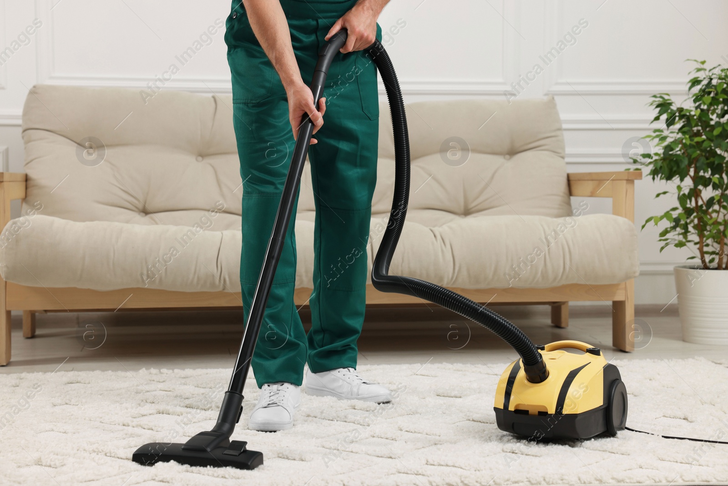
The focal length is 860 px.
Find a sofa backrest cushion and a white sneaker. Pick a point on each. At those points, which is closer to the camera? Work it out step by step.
Sofa backrest cushion: pixel (206, 167), depth ≈ 332.4 cm
White sneaker: pixel (345, 386), depth ≈ 218.8 cm
Depths: 218.8 < 332.4
Answer: white sneaker
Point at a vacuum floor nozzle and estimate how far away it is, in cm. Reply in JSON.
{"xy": [199, 456], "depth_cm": 168.5}
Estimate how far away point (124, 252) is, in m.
2.54
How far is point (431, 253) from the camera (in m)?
2.66
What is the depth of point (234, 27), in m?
2.08
